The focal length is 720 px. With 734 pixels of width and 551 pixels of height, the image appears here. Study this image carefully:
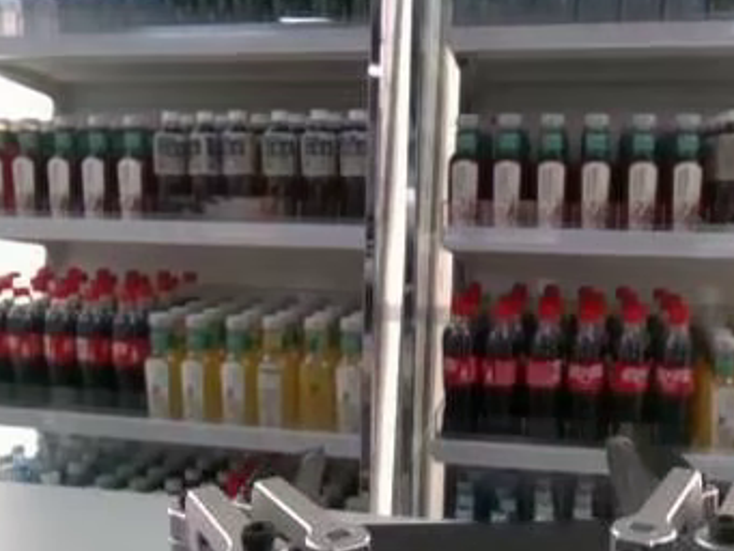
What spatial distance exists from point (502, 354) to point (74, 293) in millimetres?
831

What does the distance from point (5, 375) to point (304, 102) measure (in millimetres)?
802

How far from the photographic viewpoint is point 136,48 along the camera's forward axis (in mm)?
1387

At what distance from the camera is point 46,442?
164.0 cm

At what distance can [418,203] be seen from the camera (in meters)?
1.150

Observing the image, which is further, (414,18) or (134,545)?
(414,18)

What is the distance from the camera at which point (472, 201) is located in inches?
47.34

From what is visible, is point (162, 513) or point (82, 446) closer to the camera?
point (162, 513)

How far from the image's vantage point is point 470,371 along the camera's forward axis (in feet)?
3.864

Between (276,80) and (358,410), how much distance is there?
746 millimetres

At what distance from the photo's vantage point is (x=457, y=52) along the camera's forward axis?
1201 millimetres

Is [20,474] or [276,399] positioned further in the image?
[20,474]

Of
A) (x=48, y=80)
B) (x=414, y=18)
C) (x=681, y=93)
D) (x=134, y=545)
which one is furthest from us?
(x=48, y=80)

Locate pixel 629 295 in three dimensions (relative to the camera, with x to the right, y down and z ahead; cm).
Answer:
(47.8, 3.7, 125.1)

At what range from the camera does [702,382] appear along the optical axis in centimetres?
108.6

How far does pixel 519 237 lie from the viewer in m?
1.153

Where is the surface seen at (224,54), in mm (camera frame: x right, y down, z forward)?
(-248, -393, 1330)

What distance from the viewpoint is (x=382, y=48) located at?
42.91 inches

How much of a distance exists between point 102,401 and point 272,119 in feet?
1.986

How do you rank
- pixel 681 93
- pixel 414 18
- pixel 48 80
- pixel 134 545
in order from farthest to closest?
pixel 48 80, pixel 681 93, pixel 414 18, pixel 134 545

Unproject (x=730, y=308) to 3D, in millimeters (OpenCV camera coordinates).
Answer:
(716, 64, 1328)

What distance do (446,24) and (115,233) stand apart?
0.695 meters

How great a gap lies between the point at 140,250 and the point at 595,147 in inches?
42.27
